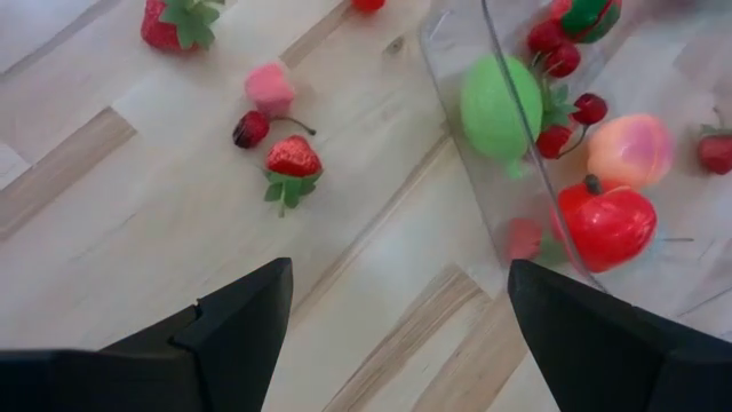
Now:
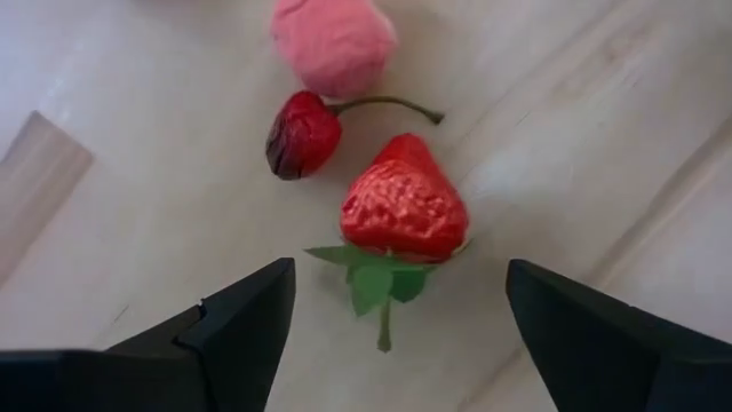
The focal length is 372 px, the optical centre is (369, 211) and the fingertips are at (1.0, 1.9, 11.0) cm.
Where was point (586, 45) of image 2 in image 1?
[376, 111]
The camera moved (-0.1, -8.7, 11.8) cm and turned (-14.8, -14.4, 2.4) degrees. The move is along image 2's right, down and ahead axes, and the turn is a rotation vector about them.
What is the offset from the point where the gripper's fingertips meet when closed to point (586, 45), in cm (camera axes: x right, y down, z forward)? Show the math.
Same point in image 1: (376, 111)
Lens distortion: small
With the camera's turn undone = (376, 111) rotated by (14.8, 14.4, -2.4) degrees = (472, -12)
Shift in x = 472 − 586 = -114 px
Pixels from centre = 472 − 369 = 103 px
Depth = (focal length × move right − pixels from centre × move ahead) ÷ shift = (372 × (-0.1) − 103 × 11.8) ÷ (-114) = (-37.2 − 1215.4) ÷ (-114) = -1252.6 ÷ (-114) = 11.0 cm
Right of the camera = (x − centre x) × depth ÷ focal length = (586 − 369) × 11.0 ÷ 372 = 6.4 cm
Down from the camera = (y − centre y) × depth ÷ focal length = (45 − 211) × 11.0 ÷ 372 = -4.9 cm
Offset = (right, down, depth) − fingertips = (6.4, -4.9, 11.0) − (1.0, 1.9, 11.0) = (5.4, -6.8, 0.0) cm
Between the fingers? no
